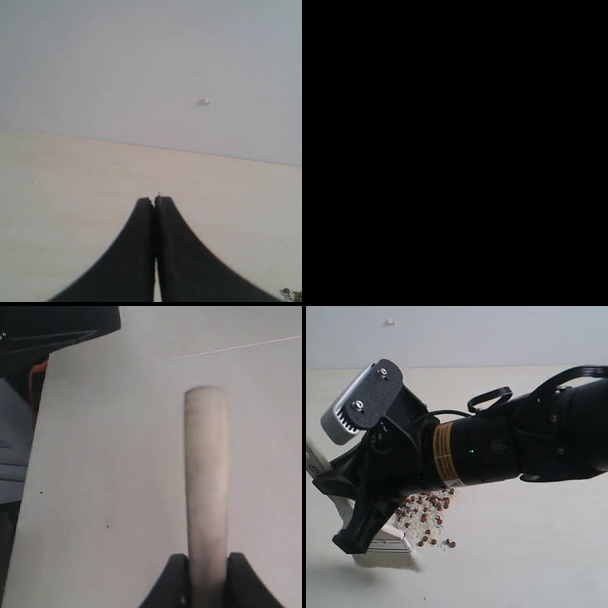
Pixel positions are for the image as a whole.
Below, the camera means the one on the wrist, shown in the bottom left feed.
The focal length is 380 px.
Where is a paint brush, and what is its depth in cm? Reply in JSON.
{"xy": [208, 471], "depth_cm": 8.9}
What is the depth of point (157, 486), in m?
0.426
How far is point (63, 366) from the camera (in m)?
0.653
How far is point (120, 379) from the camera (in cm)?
60.6
